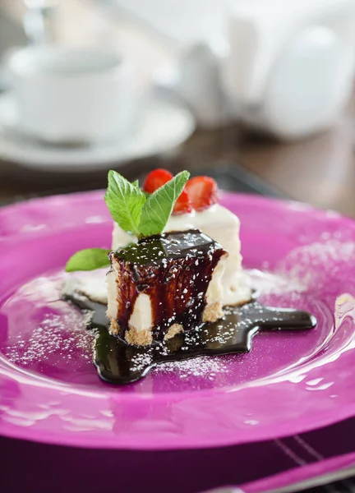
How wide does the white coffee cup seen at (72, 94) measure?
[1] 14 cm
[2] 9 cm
[2] 9 cm
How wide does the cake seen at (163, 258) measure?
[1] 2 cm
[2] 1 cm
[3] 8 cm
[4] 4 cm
[3] 8 cm
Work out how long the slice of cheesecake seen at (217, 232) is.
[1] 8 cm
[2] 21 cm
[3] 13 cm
[1] 8 cm
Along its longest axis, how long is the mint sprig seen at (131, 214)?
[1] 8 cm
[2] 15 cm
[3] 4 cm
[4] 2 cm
[1] 8 cm
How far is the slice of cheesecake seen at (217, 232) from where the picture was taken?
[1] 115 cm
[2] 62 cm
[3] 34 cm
[2] 62 cm
